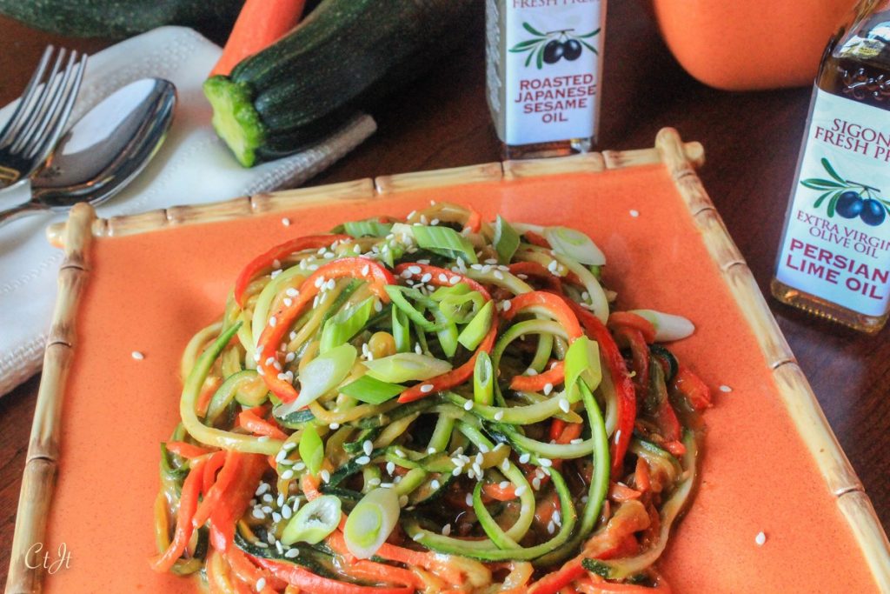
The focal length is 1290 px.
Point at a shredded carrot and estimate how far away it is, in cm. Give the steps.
Location: (182, 517)
Edges: (164, 570), (202, 457)
Size in the image = sqrt((202 - 164)**2 + (570 - 457)**2) = 119 px
Actual size ~ 3.8 cm
Depth = focal length * actual size / size in the image = 1290 * 3.8 / 119 = 41.2 cm
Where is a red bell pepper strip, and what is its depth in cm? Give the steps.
Location: (617, 379)
Edges: (570, 299), (621, 474)
Size in the image = sqrt((621 - 570)**2 + (474 - 299)**2) = 182 px
Actual size ~ 6.1 cm
Depth = focal length * actual size / size in the image = 1290 * 6.1 / 182 = 43.2 cm
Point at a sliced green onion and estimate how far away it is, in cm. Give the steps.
Location: (406, 367)
Edges: (365, 366), (450, 366)
Size in the image = 450 - 365 = 85 px
Actual size ~ 2.7 cm
Depth = focal length * actual size / size in the image = 1290 * 2.7 / 85 = 41.0 cm
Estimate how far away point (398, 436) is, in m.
0.421
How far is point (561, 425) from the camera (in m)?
0.427
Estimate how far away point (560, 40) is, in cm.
51.7
